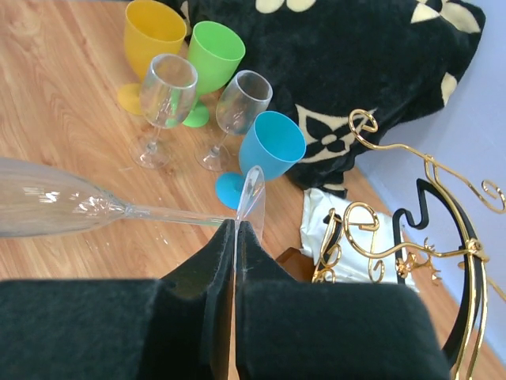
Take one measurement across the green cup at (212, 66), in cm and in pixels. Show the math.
Real size ≈ 18.4 cm
Edges: (199, 127), (222, 24)
Size in the image = √((222 - 199)² + (127 - 24)²) = 106 px
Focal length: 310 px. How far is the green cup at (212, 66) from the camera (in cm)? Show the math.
Depth = focal length · real size / size in the image = 310 · 18.4 / 106 = 53.8 cm
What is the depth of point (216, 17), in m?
0.536
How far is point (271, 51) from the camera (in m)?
0.501
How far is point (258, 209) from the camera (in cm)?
15.6
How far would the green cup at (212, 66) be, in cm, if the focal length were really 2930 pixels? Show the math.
Depth = focal length · real size / size in the image = 2930 · 18.4 / 106 = 508.6 cm
